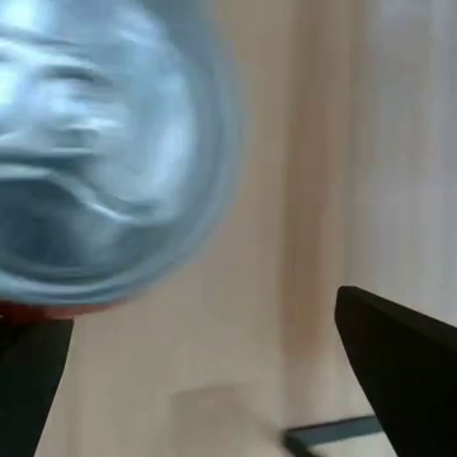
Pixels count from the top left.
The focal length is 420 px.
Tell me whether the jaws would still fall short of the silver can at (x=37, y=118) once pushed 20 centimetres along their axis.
No
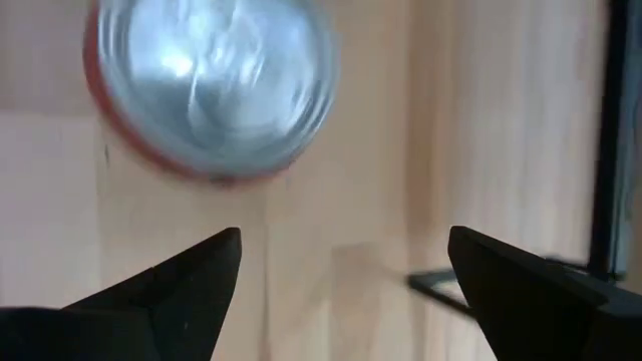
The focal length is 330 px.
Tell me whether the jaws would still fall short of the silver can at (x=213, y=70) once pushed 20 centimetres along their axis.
No
